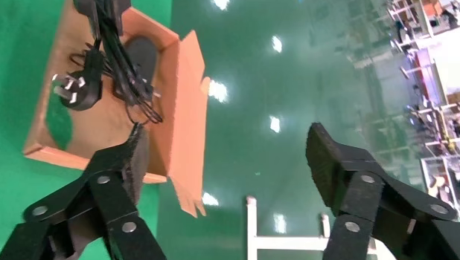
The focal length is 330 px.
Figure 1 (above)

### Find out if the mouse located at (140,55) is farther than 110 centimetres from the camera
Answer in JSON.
{"value": false}

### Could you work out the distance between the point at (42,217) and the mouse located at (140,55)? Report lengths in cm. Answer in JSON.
{"value_cm": 45}

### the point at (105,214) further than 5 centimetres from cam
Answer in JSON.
{"value": true}

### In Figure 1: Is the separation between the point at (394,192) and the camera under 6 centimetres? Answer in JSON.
{"value": false}

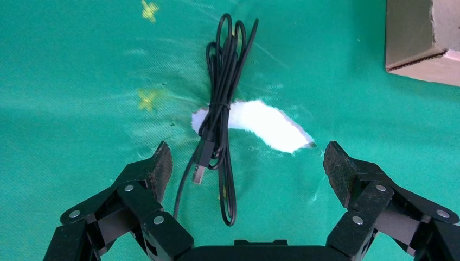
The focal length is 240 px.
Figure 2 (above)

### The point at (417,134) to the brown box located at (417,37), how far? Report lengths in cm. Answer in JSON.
{"value_cm": 11}

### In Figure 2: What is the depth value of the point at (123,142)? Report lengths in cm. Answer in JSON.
{"value_cm": 19}

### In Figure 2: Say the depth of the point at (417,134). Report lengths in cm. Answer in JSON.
{"value_cm": 27}

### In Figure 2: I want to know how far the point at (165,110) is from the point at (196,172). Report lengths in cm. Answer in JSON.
{"value_cm": 6}

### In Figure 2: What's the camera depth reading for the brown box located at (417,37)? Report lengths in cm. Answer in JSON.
{"value_cm": 23}

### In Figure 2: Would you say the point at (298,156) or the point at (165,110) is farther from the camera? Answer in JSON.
{"value": "point at (298,156)"}

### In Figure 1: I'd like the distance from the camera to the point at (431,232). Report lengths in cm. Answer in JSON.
{"value_cm": 9}

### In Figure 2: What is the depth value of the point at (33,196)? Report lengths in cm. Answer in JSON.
{"value_cm": 17}

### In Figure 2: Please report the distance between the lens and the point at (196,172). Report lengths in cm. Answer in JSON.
{"value_cm": 19}

